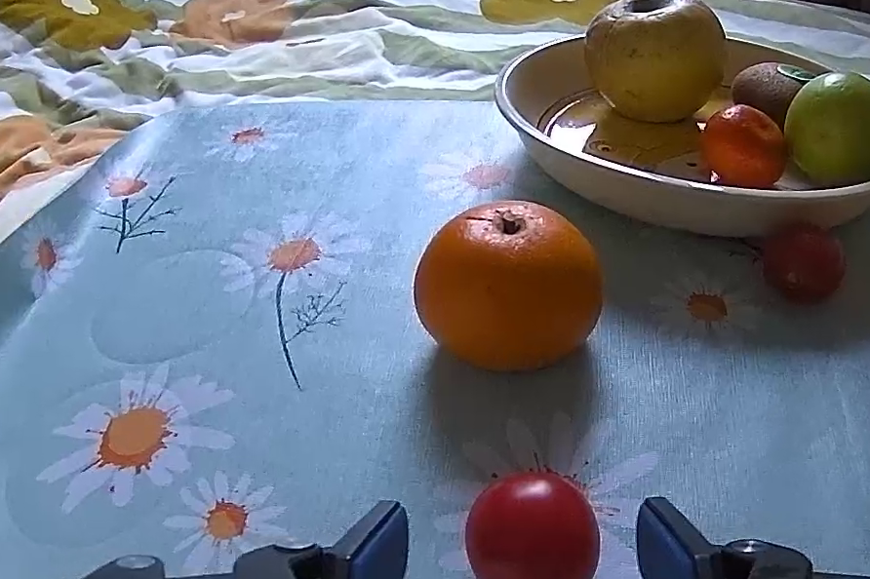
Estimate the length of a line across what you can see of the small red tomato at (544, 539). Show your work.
Real size ≈ 2.7 cm
Endpoints: (466, 553), (597, 531)
Size in pixels = √((597 - 466)² + (553 - 531)²) = 133 px
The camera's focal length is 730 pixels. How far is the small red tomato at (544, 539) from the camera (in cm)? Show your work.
Distance from the camera = focal length · real size / size in pixels = 730 · 2.7 / 133 = 14.8 cm
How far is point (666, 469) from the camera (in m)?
0.20
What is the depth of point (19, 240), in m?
0.25
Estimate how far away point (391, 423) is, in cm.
21.6
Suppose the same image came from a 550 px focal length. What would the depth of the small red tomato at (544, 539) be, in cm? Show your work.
Distance from the camera = focal length · real size / size in pixels = 550 · 2.7 / 133 = 11.2 cm
